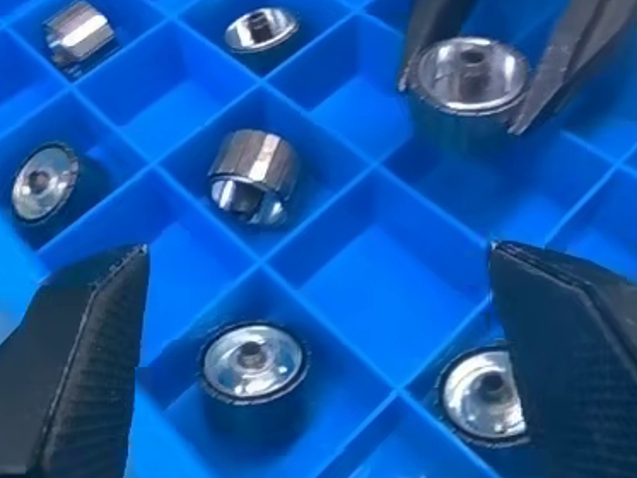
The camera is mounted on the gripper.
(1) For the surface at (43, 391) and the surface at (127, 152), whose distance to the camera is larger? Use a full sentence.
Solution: Depth comparison of the surface at (43, 391) and the surface at (127, 152): the farther is the surface at (127, 152).
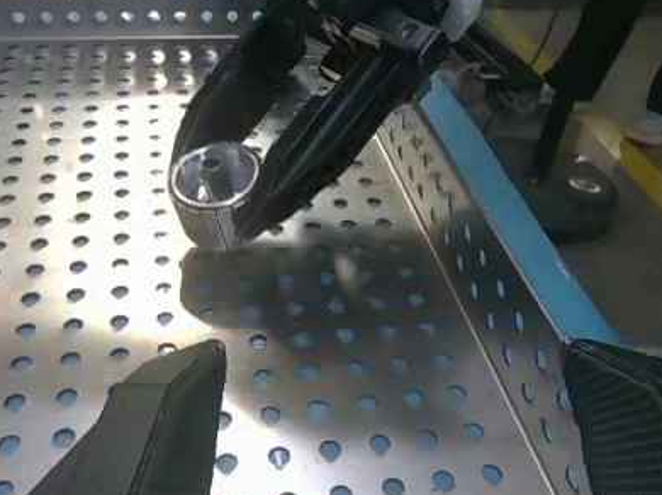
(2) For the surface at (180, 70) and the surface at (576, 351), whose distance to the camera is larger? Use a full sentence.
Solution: Depth comparison of the surface at (180, 70) and the surface at (576, 351): the farther is the surface at (180, 70).
